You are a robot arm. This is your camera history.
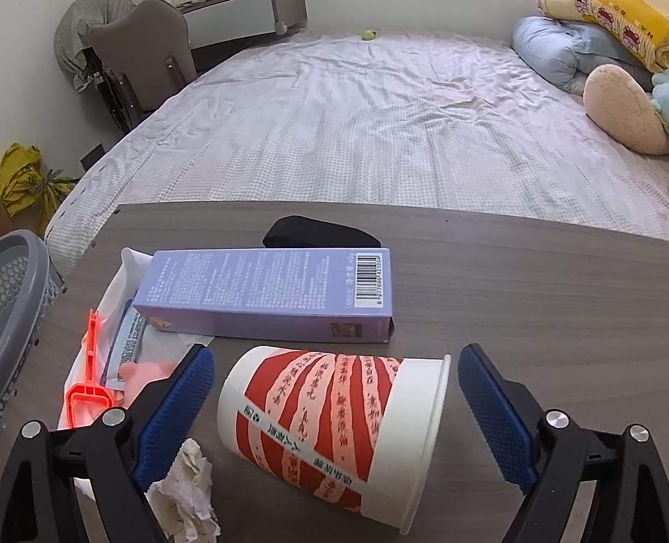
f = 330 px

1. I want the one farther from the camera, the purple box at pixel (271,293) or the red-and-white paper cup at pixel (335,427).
The purple box
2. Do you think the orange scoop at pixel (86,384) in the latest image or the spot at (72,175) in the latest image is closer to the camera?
The orange scoop at pixel (86,384) in the latest image
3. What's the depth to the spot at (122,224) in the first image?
28.0 cm
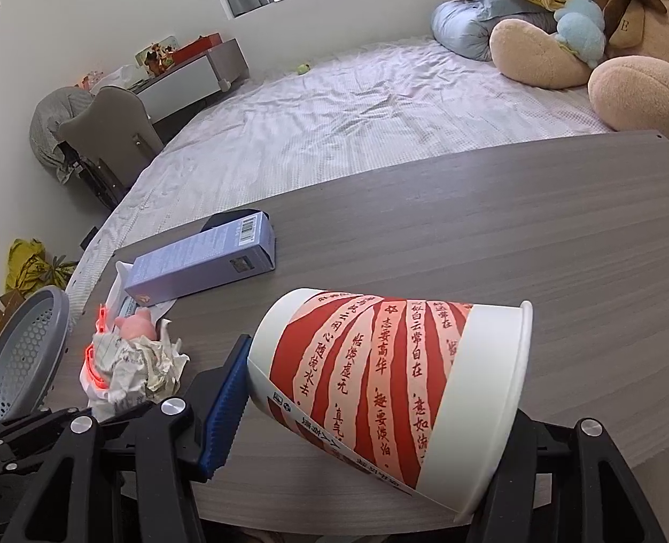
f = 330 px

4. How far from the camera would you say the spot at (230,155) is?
76.4 cm
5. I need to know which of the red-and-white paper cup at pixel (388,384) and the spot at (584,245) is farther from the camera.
The spot at (584,245)
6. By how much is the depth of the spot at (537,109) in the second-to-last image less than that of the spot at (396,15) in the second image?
67.2 cm
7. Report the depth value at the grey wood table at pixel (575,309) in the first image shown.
17.5 cm
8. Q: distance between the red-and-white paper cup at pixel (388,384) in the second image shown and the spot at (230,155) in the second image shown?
80.8 cm
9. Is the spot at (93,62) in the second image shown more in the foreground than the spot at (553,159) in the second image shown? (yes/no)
No
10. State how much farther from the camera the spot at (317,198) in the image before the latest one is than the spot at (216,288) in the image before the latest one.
24.0 cm
